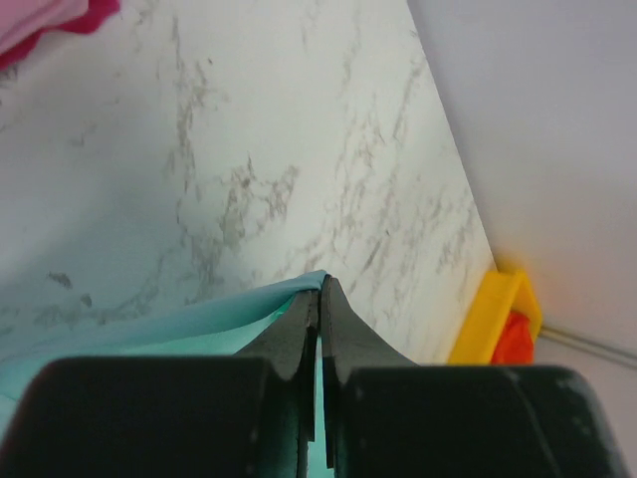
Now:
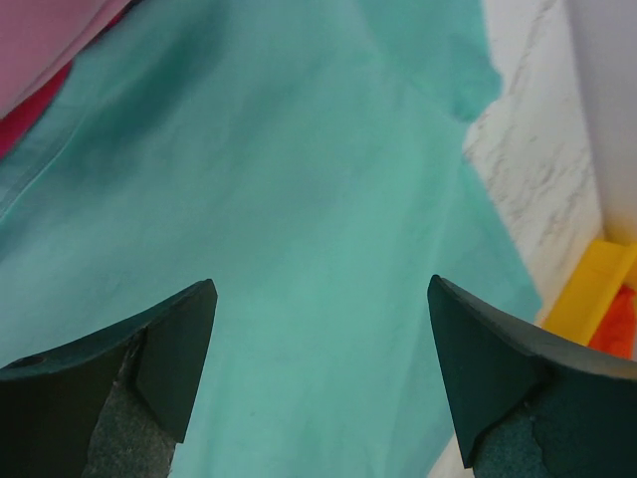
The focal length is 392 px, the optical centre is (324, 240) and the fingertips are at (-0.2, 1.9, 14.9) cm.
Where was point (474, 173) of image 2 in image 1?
[367, 204]
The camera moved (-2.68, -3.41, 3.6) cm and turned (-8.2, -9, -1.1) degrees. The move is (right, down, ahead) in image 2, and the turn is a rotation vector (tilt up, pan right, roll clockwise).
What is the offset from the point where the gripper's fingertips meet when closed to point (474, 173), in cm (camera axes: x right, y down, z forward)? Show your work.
Same point in image 1: (367, 204)
Lens distortion: small
Without the rotation = (367, 204) rotated by (8.2, 9, 1.1) degrees = (434, 146)
Shift in x = 434 - 474 = -40 px
Pixels from centre = 434 - 324 = 110 px
Depth = (focal length * move right - pixels from centre * move ahead) / shift = (392 * (-2.68) - 110 * 3.6) / (-40) = (-1050.56 - 396) / (-40) = -1446.56 / (-40) = 36.2 cm
Right of the camera = (x - centre x) * depth / focal length = (474 - 324) * 36.2 / 392 = 13.9 cm
Down from the camera = (y - centre y) * depth / focal length = (173 - 240) * 36.2 / 392 = -6.2 cm
Offset = (right, down, depth) - fingertips = (13.9, -6.2, 36.2) - (-0.2, 1.9, 14.9) = (14.1, -8.1, 21.3) cm
Between the fingers? no
